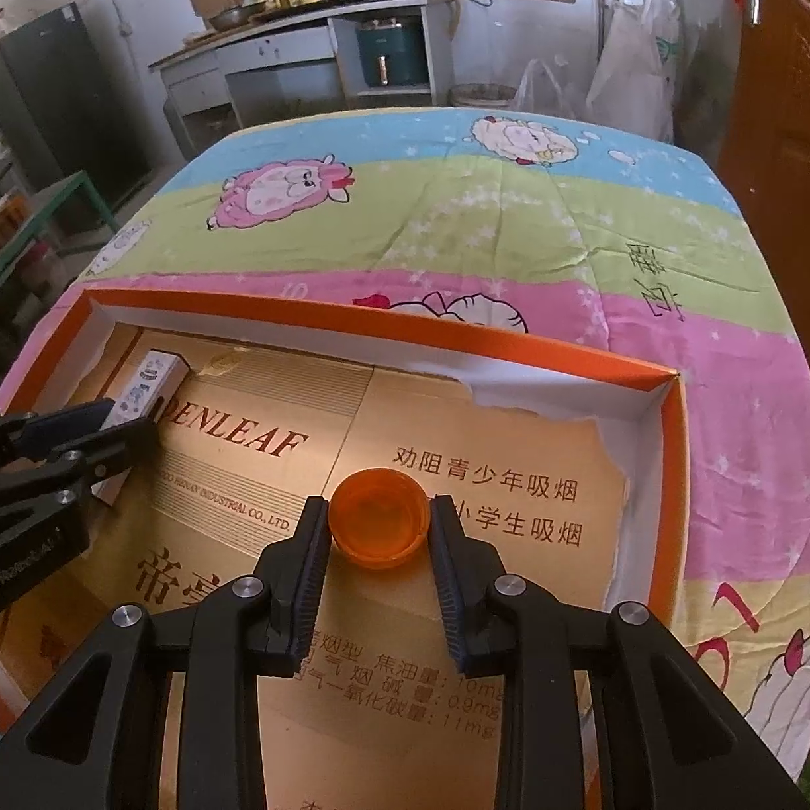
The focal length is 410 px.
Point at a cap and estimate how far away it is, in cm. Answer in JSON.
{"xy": [376, 512], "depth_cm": 12.0}
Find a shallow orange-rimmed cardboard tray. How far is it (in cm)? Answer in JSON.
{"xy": [376, 724], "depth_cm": 9.5}
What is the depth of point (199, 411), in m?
0.167
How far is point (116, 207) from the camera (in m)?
1.923
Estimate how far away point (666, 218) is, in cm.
20.2
